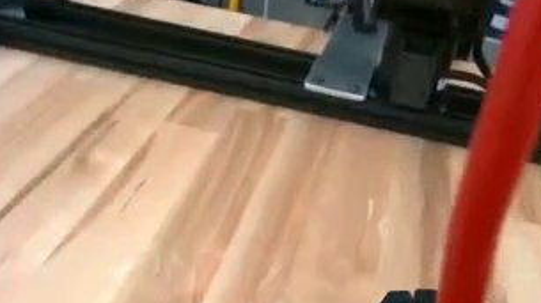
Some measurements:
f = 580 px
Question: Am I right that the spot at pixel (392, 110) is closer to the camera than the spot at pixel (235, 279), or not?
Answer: no

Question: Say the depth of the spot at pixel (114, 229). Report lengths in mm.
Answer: 343 millimeters

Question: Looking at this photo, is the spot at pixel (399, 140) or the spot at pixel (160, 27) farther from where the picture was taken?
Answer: the spot at pixel (160, 27)

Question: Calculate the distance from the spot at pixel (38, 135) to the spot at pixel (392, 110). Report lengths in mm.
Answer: 262 millimeters

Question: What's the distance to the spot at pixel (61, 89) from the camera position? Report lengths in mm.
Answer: 475 millimeters

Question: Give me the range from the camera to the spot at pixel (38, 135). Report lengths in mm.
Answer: 418 millimeters

